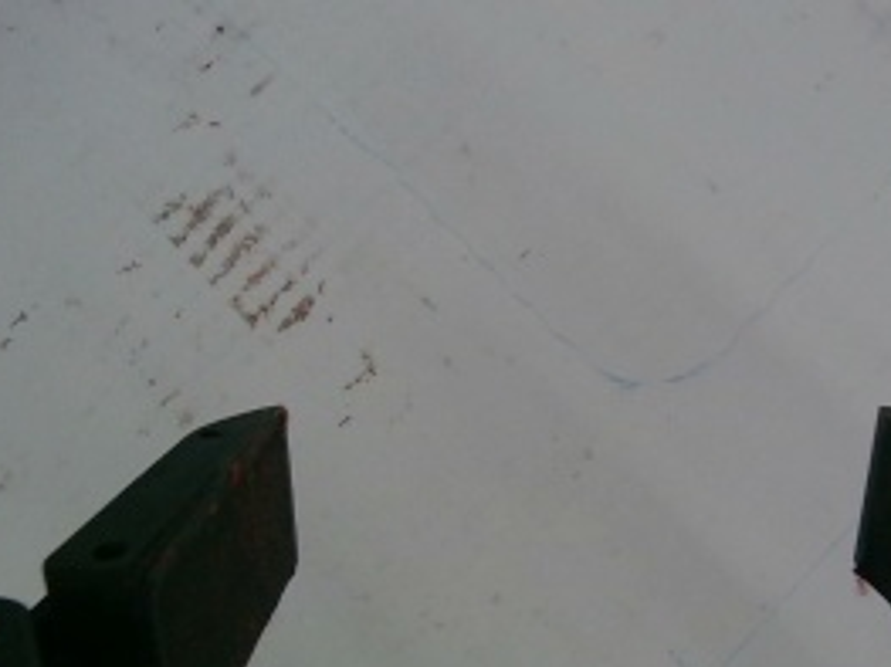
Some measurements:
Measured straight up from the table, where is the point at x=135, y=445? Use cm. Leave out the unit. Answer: 0.0
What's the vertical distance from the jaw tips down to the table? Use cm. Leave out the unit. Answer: 14.5
